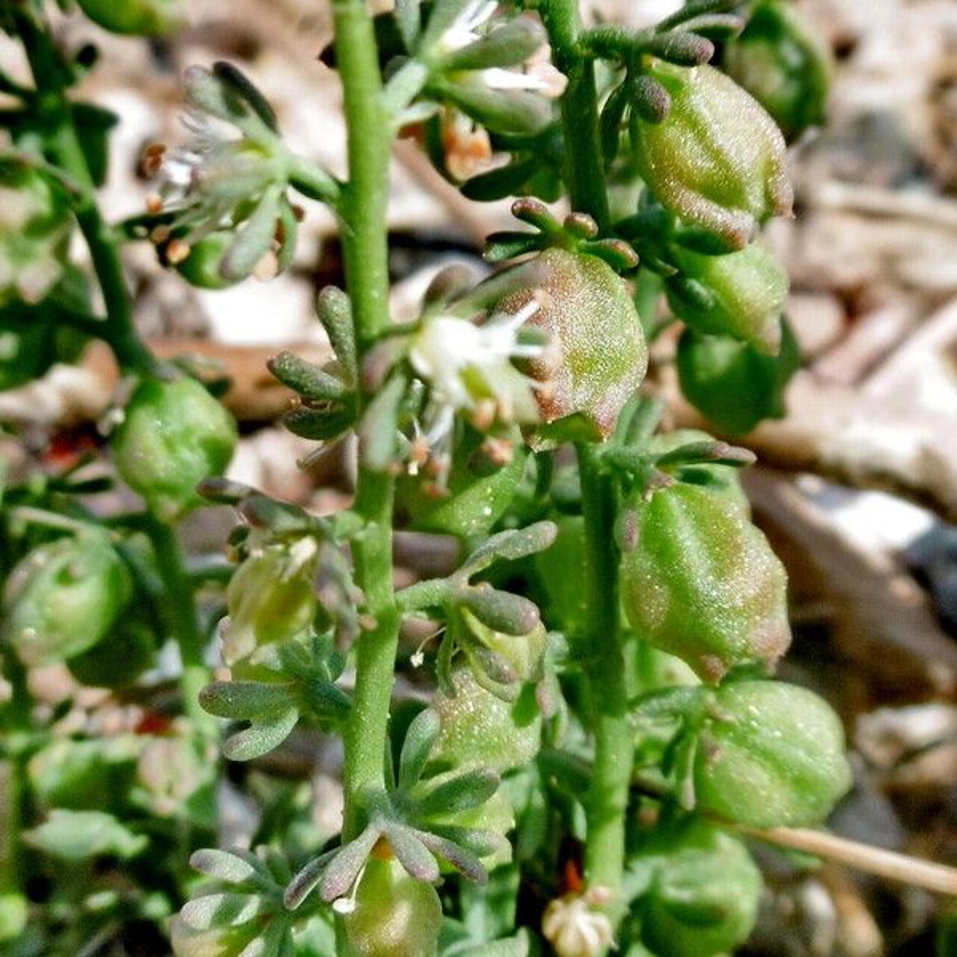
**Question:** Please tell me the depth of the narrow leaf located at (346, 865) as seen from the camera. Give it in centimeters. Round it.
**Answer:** 9 cm

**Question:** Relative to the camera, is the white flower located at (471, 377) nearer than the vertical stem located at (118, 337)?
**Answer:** yes

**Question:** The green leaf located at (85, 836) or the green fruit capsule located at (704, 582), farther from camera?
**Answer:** the green leaf

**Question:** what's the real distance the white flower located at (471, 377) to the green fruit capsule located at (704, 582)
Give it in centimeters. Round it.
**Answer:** 2 cm

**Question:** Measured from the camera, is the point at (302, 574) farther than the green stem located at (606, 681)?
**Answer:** no

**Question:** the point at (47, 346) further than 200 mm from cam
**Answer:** no

